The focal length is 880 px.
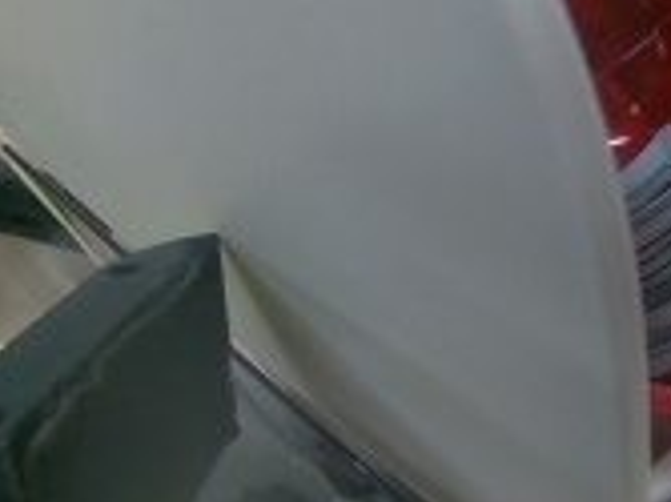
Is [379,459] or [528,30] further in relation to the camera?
[379,459]

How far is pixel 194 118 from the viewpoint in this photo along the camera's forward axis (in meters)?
0.082

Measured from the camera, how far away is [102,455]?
74 millimetres

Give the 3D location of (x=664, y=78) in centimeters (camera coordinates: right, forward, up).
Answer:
(3.4, 8.7, 1.8)

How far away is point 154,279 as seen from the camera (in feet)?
0.278

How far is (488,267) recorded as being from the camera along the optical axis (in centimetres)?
6.9

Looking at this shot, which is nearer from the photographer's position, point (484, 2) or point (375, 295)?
point (484, 2)

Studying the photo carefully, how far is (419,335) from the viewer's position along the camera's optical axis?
0.280 feet

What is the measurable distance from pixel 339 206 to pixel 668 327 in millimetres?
49

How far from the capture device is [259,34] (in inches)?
3.01

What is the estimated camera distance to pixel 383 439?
0.109 meters

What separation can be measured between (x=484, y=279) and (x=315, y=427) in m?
0.060

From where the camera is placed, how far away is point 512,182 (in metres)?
0.061

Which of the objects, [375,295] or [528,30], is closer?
[528,30]

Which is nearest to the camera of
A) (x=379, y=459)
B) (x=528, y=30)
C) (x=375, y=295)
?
(x=528, y=30)

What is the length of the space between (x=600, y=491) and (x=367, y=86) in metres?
0.040

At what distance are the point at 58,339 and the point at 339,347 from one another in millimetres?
35

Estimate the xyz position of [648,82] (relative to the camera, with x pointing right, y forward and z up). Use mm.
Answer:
(32, 86, 18)

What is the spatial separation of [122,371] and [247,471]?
54mm

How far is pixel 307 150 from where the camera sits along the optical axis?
0.069m

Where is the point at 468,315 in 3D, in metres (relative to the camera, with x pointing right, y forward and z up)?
(0.012, 0.076, -0.006)

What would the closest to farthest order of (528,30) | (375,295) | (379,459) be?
(528,30) < (375,295) < (379,459)
